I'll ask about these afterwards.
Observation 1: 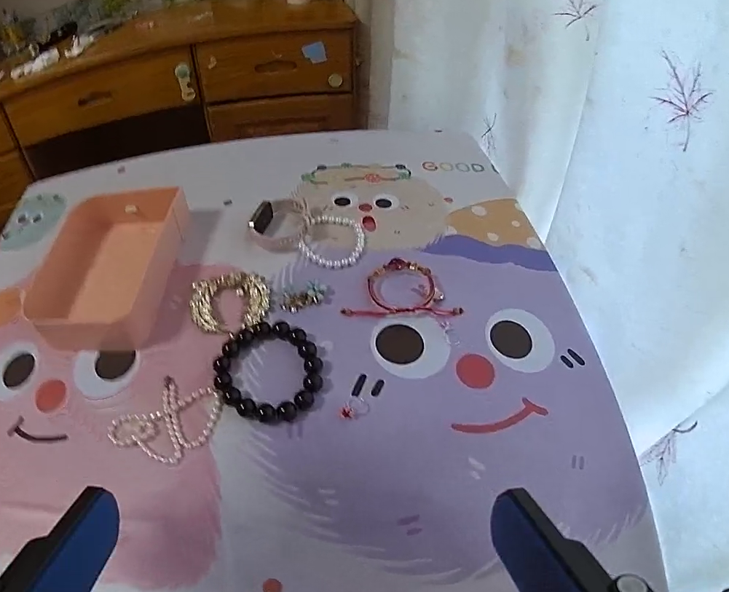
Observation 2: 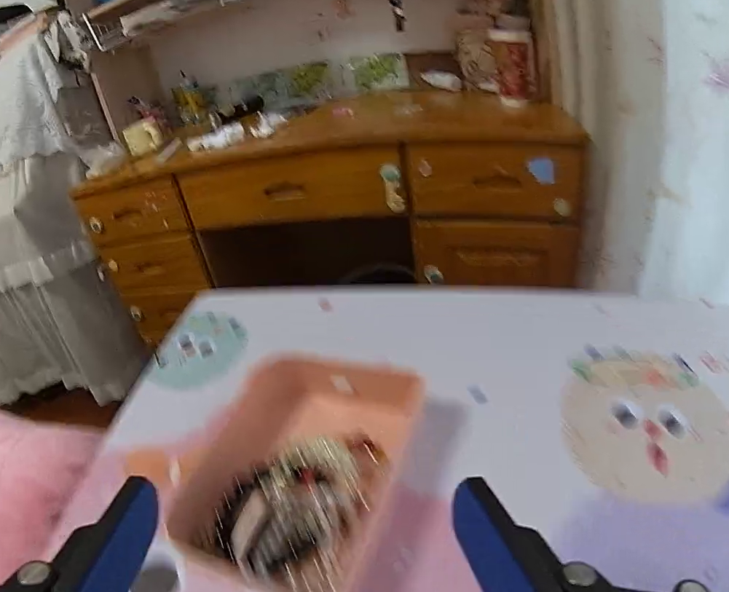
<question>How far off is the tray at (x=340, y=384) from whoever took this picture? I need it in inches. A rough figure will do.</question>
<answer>13 inches</answer>
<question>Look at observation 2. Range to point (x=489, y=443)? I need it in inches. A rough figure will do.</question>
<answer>12 inches</answer>
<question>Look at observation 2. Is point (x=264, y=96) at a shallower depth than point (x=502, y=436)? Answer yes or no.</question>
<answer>No</answer>
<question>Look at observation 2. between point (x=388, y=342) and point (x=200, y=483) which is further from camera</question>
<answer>Point (x=388, y=342)</answer>
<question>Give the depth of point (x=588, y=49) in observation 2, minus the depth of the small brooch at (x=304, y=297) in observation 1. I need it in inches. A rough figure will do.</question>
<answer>10 inches</answer>
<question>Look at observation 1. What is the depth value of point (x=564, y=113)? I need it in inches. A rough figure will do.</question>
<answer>15 inches</answer>
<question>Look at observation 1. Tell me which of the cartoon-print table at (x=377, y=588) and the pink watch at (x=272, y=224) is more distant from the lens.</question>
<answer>The pink watch</answer>
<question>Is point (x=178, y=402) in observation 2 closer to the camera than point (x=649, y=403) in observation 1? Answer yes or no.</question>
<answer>No</answer>
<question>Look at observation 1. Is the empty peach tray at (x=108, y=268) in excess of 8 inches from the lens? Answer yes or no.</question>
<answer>Yes</answer>
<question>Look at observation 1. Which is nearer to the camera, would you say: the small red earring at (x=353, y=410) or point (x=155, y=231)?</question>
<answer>The small red earring at (x=353, y=410)</answer>
